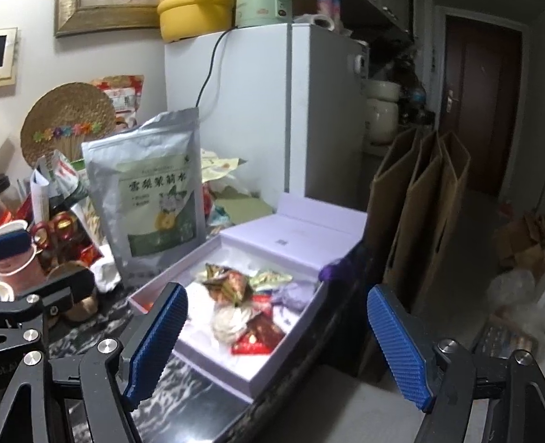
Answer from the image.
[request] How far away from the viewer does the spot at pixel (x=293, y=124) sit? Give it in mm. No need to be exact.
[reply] 613 millimeters.
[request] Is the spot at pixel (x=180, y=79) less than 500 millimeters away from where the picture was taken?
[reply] No.
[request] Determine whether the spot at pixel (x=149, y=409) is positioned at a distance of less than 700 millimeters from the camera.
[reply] Yes.
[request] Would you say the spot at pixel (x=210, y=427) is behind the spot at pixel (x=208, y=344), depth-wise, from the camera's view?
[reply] No.
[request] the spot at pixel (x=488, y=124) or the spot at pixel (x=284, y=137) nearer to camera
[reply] The spot at pixel (x=284, y=137).
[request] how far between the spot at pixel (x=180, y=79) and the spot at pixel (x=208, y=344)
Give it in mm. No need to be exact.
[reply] 721 millimeters.
